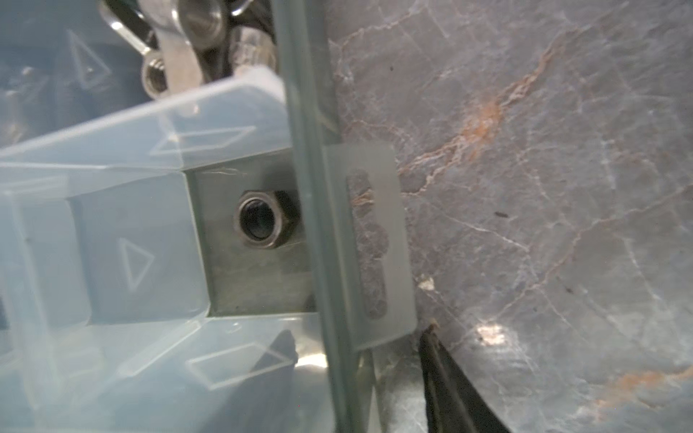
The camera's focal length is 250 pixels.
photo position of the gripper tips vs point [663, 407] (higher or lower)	Higher.
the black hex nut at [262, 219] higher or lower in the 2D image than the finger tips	Higher.
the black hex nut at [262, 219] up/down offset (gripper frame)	0.037 metres up.
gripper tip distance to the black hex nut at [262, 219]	0.060 metres.
